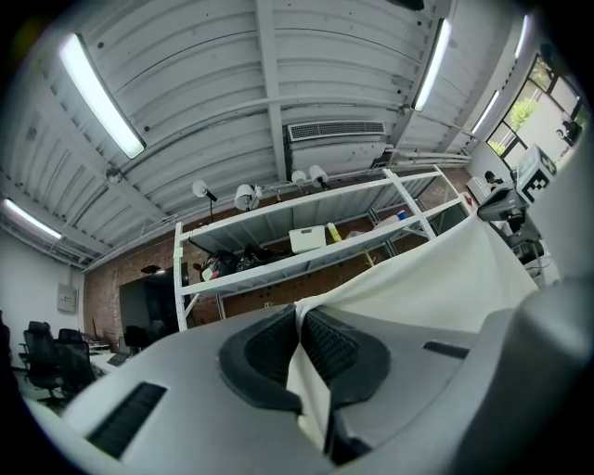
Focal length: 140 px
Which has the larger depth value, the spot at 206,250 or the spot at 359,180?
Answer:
spot at 359,180
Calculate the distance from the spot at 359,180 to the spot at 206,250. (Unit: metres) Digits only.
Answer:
2.19
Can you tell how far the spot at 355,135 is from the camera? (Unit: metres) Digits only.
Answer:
1.39
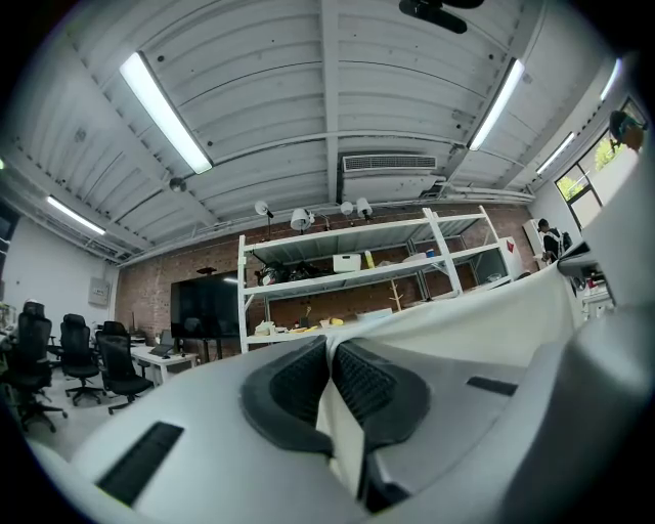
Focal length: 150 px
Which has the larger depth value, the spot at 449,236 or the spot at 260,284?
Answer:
spot at 449,236
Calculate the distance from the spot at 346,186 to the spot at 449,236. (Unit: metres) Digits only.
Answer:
1.71
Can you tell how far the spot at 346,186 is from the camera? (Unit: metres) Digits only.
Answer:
1.75
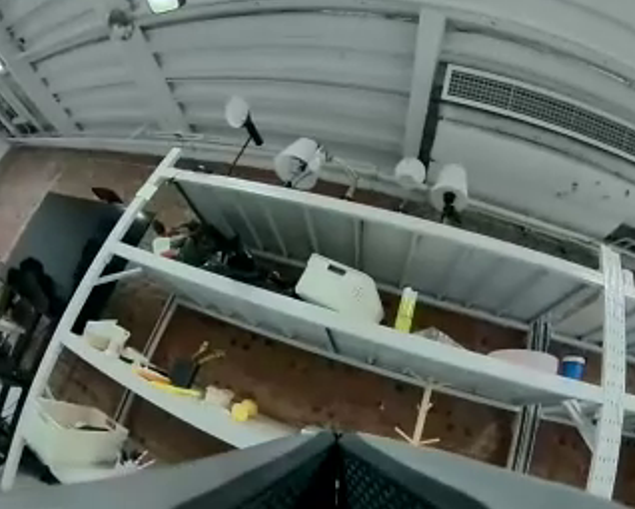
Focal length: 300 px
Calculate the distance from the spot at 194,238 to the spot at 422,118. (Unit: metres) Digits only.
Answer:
1.29
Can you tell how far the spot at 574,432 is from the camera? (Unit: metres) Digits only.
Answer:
1.05
